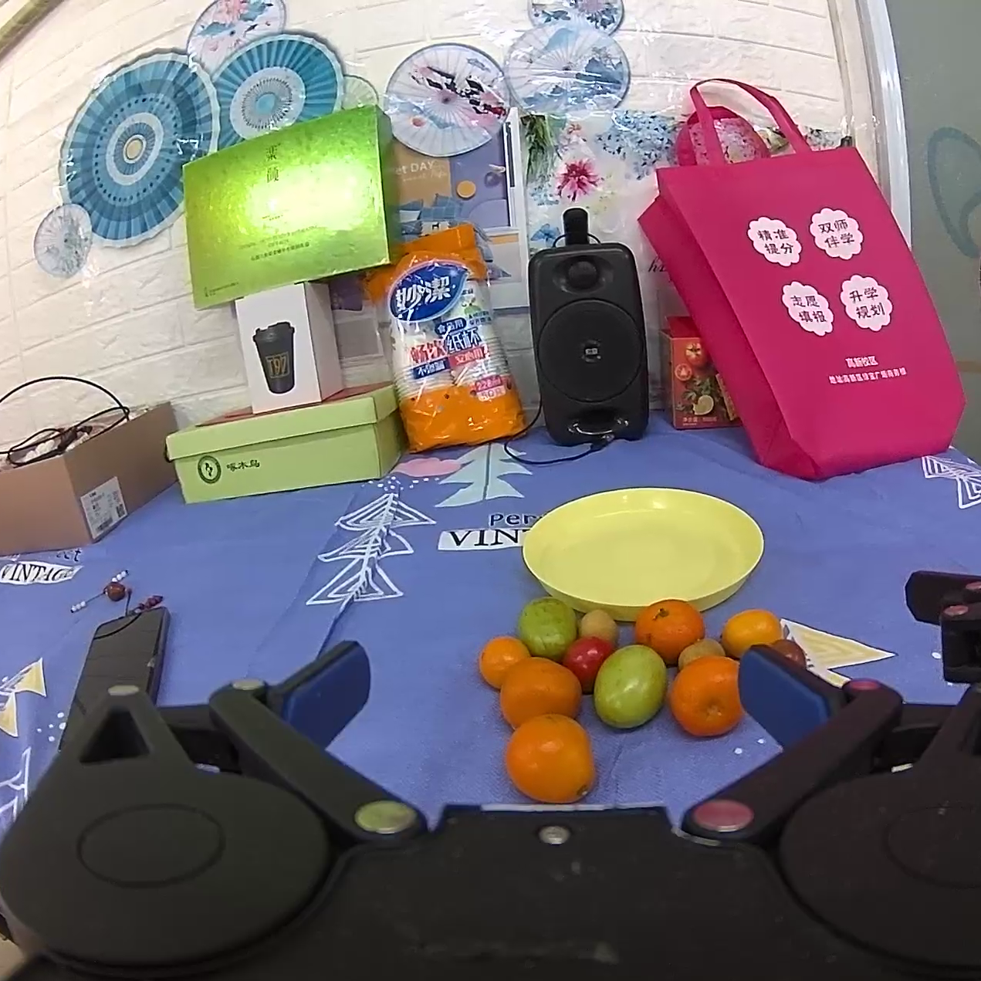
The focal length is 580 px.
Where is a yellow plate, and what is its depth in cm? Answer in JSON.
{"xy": [617, 552], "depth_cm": 46.0}
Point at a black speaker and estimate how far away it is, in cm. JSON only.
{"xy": [588, 326], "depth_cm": 62.2}
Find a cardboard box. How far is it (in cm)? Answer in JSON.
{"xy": [69, 499], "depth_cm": 51.8}
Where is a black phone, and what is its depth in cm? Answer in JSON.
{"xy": [129, 646], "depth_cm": 35.7}
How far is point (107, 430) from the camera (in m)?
0.586
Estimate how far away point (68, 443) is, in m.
0.628
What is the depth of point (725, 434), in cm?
65.7
